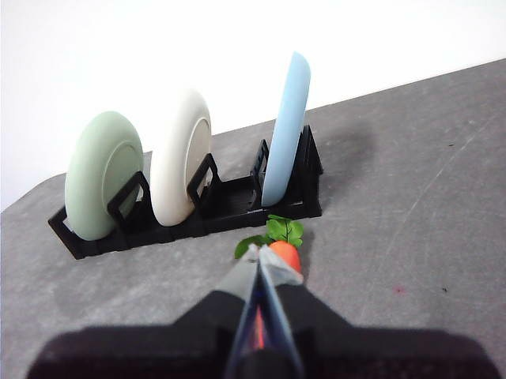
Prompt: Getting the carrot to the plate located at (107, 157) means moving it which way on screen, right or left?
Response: Left.

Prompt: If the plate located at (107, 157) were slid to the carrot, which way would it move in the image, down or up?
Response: Down.

